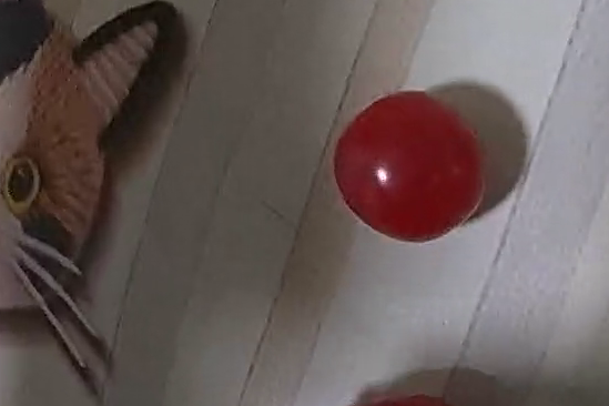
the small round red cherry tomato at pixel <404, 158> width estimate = 2.4 cm
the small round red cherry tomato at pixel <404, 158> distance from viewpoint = 11.2 cm
